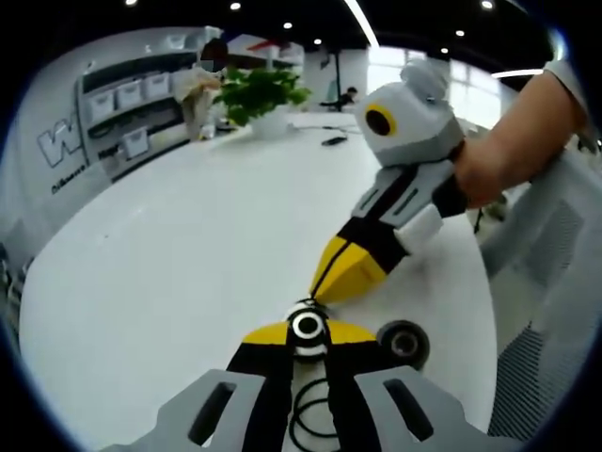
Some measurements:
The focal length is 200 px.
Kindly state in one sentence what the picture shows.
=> The picture shows two yellow-tipped grippers meeting at a small round part above a white table, one of them held by a person's hand.
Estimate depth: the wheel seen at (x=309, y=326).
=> approx. 12.5 centimeters
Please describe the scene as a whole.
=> A wide-angle view shows a white table in a bright indoor workspace, with a gripper at the bottom edge holding a round metallic part. A person's arm reaches in from the right with a second grey, black and yellow gripper, whose tip is at that part. Shelves with white bins, a potted plant and bright windows appear in the background.
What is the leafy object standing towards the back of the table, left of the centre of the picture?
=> It is a green plant in a white pot.
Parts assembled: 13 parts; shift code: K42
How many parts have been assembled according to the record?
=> 13 parts
